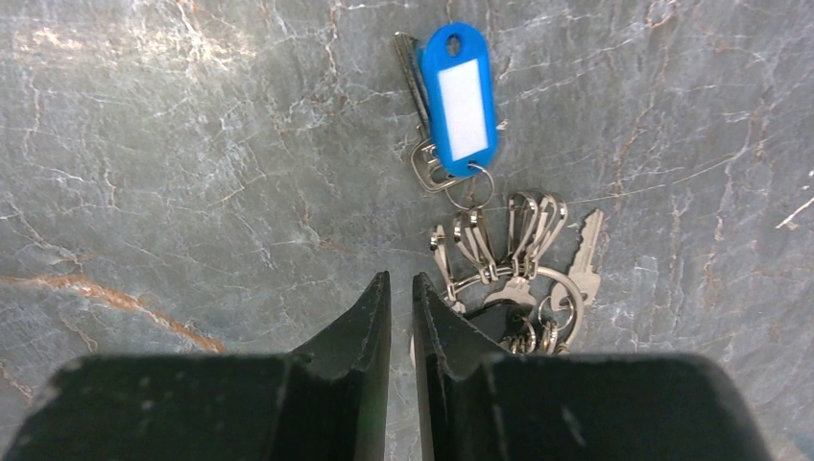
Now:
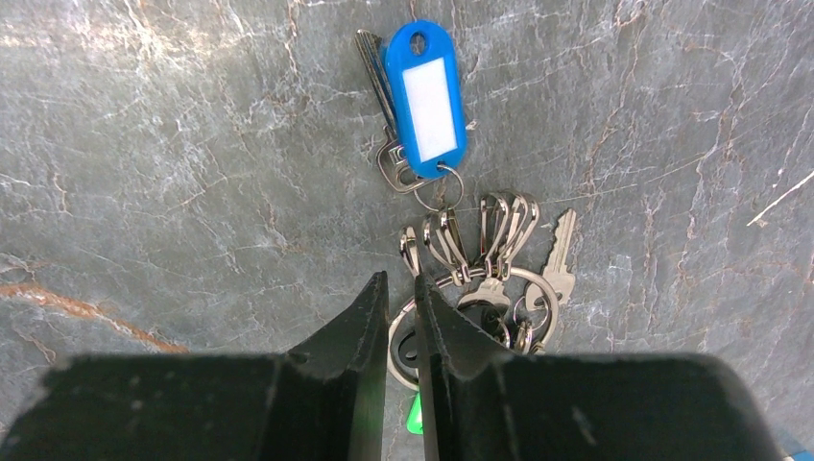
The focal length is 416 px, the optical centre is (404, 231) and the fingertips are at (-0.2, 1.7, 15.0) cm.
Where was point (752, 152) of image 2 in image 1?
[782, 153]
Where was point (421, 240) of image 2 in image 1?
[450, 238]
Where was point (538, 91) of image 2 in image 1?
[568, 92]
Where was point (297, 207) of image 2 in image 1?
[331, 205]
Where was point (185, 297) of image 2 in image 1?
[221, 291]
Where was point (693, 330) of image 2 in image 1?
[719, 334]
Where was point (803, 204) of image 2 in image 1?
out of view
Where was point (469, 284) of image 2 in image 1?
[496, 283]
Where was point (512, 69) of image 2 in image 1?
[543, 70]
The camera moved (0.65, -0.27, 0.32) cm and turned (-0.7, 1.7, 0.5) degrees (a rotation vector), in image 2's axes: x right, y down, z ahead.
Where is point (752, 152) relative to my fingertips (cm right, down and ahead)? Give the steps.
Match in image 1: (782, 153)
Lens distortion: small
Corrected for the turn = (782, 153) rotated by (0.7, -1.7, -0.5) degrees = (760, 147)
Disparity in x = 760 − 752 = 8 px, too small to triangulate
Depth ≈ 17.3 cm
Right of the camera ≈ 14.6 cm
Down from the camera ≈ -3.4 cm
From the fingertips = (right, down, depth) − fingertips = (14.6, -3.4, 17.3) − (-0.2, 1.7, 15.0) = (14.8, -5.1, 2.3) cm
Is that point where the fingertips would close? no
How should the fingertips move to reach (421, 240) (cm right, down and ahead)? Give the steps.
Match in image 1: (450, 238)
Lens distortion: small
Corrected for the turn = (450, 238) rotated by (0.7, -1.7, -0.5) degrees = (438, 233)
Disparity in x = 438 − 421 = 17 px
Pixels from centre = 438 − 404 = 34 px
Depth = (focal length × move right − pixels from centre × move ahead) / disparity = (416 × 0.65 − 34 × 0.32) / 17 = (270.4 − 10.88) / 17 = 259.52 / 17 = 15.3 cm
Right of the camera = (x − centre x) × depth / focal length = (421 − 404) × 15.3 / 416 = 0.6 cm
Down from the camera = (y − centre y) × depth / focal length = (240 − 231) × 15.3 / 416 = 0.3 cm
From the fingertips = (right, down, depth) − fingertips = (0.6, 0.3, 15.3) − (-0.2, 1.7, 15.0) = (0.8, -1.4, 0.3) cm
Is that point where the fingertips would close? maybe
